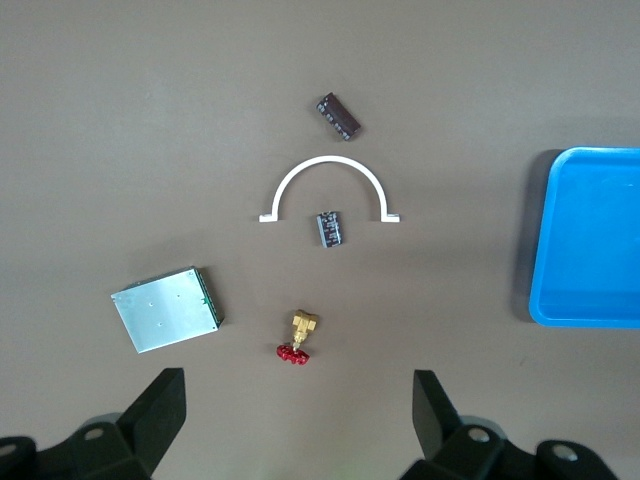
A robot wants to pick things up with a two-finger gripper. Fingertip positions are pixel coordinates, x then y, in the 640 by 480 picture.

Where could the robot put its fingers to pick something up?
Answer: [[286, 329], [311, 338]]

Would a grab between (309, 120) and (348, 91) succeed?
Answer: Yes

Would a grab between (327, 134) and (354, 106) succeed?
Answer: Yes

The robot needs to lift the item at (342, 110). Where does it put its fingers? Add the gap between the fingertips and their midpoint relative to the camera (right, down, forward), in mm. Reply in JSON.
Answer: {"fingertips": [[325, 129], [351, 105]], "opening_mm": 49, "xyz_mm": [21, -175, 534]}

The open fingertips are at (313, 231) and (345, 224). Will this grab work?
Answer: Yes

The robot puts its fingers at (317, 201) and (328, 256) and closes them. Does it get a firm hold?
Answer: Yes

